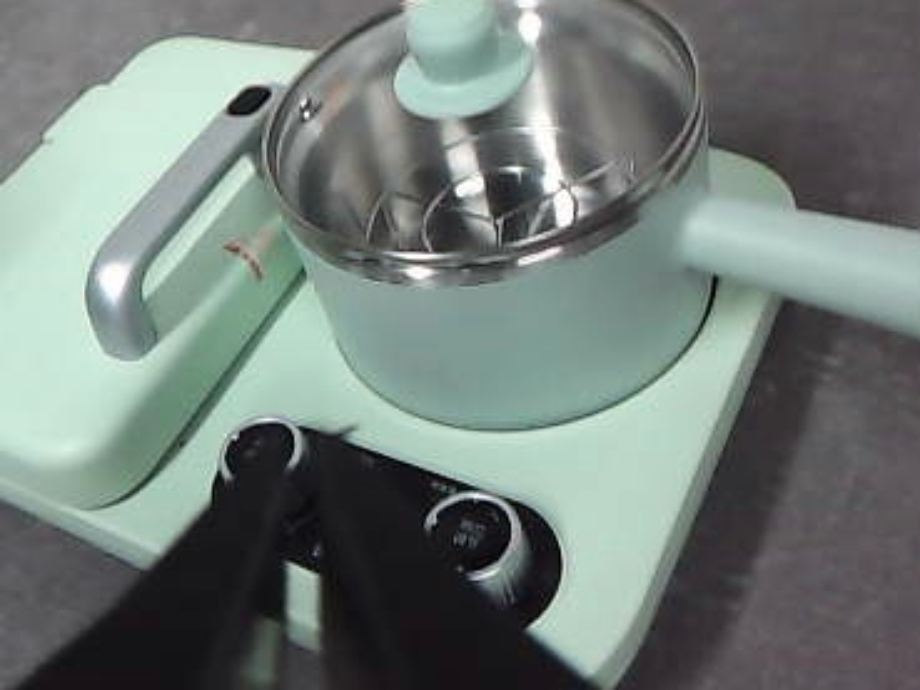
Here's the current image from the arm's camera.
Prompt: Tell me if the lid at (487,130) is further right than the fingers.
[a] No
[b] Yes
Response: [b] Yes

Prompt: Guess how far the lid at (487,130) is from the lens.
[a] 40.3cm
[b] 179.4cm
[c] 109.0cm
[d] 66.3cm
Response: [a] 40.3cm

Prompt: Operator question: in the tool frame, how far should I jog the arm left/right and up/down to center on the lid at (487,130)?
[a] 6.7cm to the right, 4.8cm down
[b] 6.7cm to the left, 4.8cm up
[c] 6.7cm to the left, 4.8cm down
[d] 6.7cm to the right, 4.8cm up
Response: [a] 6.7cm to the right, 4.8cm down

